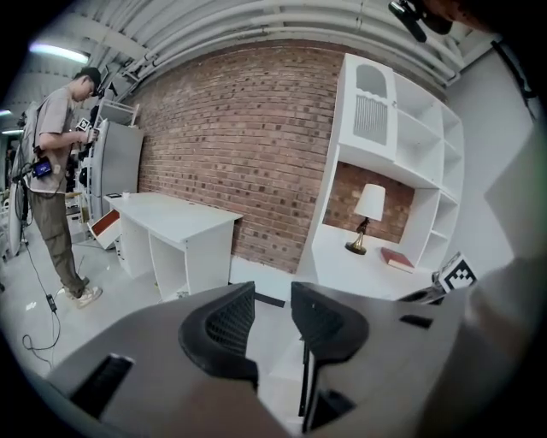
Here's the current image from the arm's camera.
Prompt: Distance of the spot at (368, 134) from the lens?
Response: I'd say 462 mm.

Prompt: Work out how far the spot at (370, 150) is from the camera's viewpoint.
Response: That's 474 mm.

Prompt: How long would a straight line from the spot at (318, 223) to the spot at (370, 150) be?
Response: It comes to 434 mm.

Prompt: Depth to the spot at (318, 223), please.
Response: 623 mm.

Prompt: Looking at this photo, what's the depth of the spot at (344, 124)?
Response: The depth is 477 mm.

